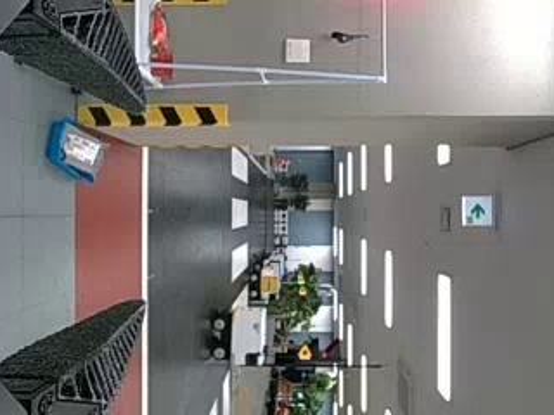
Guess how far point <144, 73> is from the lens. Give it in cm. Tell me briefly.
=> Seen from the camera, point <144, 73> lies at a depth of 170.9 cm.
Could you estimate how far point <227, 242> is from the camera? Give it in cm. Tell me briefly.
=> Point <227, 242> appears at a camera distance of 626.9 cm.
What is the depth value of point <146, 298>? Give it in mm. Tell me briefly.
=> In camera coordinates, point <146, 298> has a depth of 2934 mm.
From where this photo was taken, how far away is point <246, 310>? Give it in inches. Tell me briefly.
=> In this image, the depth of point <246, 310> is roughly 201.8 in.
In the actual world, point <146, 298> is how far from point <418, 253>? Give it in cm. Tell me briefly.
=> The actual distance between point <146, 298> and point <418, 253> is close to 329.5 cm.
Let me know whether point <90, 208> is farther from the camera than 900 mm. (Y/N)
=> Y.
